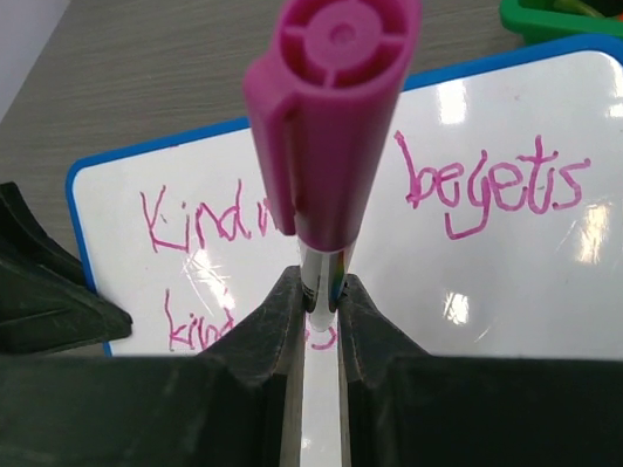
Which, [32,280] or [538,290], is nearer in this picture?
[538,290]

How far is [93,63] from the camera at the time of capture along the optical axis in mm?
616

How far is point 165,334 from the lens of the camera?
272 mm

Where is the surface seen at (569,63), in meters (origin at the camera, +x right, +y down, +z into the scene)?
(0.095, -0.063, 0.163)

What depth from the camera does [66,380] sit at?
0.113 ft

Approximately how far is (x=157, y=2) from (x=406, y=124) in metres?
0.551

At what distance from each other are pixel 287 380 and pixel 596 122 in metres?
0.154

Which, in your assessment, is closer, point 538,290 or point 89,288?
point 538,290

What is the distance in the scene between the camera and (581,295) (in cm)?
17.6

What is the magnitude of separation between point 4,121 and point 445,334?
708mm

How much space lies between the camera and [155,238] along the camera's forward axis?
262mm

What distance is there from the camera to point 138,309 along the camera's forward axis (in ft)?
0.912

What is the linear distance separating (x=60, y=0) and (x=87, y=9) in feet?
0.462

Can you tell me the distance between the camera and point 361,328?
9.6cm

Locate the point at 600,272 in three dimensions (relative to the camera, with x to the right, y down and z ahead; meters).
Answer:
(0.111, 0.015, 0.171)

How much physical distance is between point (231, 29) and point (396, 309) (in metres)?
0.420

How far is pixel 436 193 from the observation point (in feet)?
0.634

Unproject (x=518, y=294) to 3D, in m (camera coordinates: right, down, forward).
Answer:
(0.085, 0.025, 0.186)

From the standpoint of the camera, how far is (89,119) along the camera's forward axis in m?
0.561

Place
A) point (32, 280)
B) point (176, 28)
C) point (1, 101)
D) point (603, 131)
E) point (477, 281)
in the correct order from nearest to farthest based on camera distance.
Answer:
point (603, 131) < point (477, 281) < point (32, 280) < point (176, 28) < point (1, 101)

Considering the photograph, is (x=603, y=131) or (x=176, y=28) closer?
(x=603, y=131)

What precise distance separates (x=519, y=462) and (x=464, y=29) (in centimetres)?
40.3

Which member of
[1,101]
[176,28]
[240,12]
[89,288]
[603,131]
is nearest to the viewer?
[603,131]
